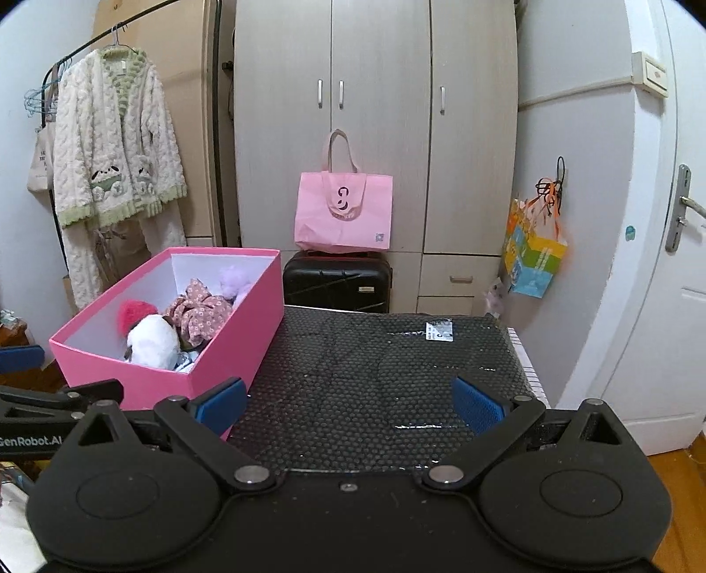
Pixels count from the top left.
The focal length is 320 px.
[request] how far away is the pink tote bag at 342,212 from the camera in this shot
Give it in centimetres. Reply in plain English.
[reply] Close to 105.9 cm.
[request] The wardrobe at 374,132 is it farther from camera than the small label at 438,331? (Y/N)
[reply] Y
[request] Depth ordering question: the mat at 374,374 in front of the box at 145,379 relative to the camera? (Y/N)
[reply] N
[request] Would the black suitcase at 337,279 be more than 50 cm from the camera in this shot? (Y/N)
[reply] Y
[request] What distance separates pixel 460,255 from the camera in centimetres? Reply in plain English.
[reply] It's 126.0 cm away.
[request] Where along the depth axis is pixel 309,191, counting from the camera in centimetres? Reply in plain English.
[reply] Roughly 106.4 cm.
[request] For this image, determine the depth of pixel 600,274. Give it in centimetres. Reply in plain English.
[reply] 61.8 cm.
